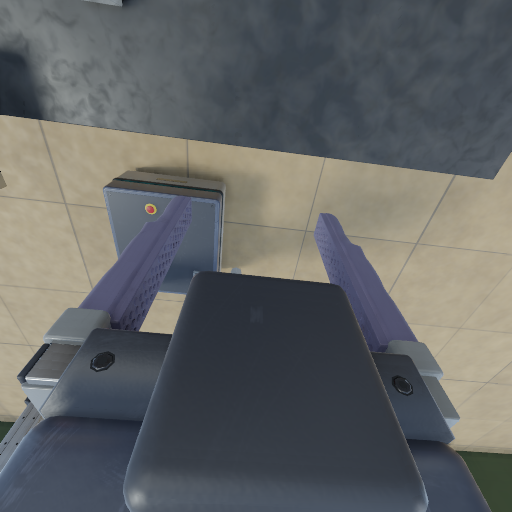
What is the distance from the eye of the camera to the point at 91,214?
1.396m

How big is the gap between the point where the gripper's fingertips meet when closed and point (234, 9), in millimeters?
411

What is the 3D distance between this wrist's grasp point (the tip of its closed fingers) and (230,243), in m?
1.333

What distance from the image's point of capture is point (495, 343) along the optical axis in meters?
1.978

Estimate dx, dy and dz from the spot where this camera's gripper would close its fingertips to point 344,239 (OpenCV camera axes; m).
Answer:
(0.048, 0.017, -0.030)

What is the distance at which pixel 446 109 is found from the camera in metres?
0.458

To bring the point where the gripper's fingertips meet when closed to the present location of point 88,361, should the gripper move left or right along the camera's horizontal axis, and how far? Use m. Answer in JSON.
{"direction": "left", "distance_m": 0.035}

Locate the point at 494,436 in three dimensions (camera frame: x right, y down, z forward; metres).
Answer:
(2.699, 2.042, 2.906)

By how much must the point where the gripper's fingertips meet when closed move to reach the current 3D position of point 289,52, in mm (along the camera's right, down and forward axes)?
(55, -303, 248)

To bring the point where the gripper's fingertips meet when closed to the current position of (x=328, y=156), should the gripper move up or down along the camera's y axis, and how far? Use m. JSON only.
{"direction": "up", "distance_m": 0.170}

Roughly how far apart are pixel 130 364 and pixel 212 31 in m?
0.511

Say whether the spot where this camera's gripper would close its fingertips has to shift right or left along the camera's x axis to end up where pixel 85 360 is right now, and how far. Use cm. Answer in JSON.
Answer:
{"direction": "left", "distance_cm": 3.6}

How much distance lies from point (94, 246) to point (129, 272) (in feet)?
5.524

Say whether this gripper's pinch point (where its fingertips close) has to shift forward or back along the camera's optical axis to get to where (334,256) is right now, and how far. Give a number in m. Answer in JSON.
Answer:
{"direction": "back", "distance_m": 0.037}

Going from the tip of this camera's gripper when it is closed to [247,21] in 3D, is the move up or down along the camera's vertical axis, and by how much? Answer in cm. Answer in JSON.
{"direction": "up", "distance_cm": 33.5}

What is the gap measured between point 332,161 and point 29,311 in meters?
2.237

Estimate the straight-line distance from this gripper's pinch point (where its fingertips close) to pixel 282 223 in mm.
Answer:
1265

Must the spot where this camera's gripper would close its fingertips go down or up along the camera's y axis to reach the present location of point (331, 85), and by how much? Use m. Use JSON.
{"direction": "up", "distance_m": 0.266}

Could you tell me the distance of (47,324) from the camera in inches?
75.12

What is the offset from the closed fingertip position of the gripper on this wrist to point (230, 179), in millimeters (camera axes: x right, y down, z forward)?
(-126, -355, 1112)
